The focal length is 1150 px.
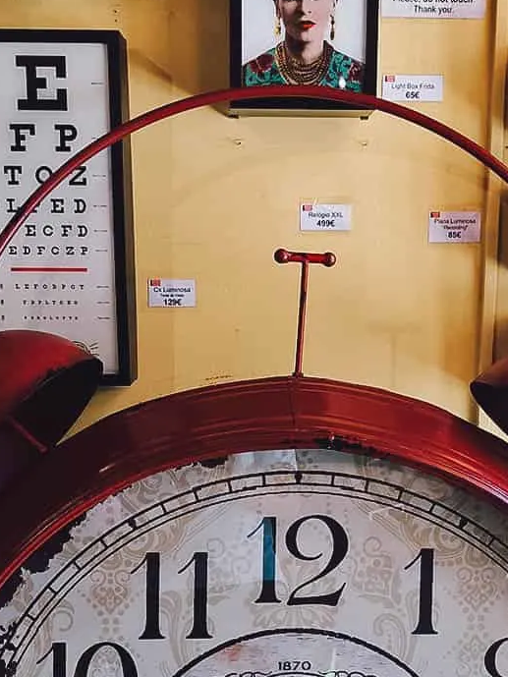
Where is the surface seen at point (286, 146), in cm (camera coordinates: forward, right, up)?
(188, 5, 30)

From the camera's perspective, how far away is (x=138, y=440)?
4.28ft

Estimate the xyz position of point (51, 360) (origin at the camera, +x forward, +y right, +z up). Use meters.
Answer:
(1.35, -0.23, -0.03)

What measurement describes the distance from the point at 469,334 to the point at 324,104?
43 cm

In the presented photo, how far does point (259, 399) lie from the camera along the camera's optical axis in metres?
1.32

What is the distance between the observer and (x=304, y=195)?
1.88 meters

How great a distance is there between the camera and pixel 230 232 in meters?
1.88

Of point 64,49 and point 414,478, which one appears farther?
point 64,49

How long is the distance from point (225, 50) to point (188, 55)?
0.06 m

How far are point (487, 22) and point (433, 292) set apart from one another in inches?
16.5

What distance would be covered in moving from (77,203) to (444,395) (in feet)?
2.16

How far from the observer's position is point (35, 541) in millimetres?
1242

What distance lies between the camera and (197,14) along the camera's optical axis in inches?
73.7

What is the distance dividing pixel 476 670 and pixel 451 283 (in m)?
0.75

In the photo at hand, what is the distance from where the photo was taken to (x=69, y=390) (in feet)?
4.86

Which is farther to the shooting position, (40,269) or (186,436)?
(40,269)

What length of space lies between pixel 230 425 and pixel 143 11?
85 centimetres

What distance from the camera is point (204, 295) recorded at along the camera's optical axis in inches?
74.2

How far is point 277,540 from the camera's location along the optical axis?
131 centimetres

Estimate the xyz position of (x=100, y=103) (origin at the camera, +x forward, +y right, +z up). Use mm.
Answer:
(1811, -231, 347)
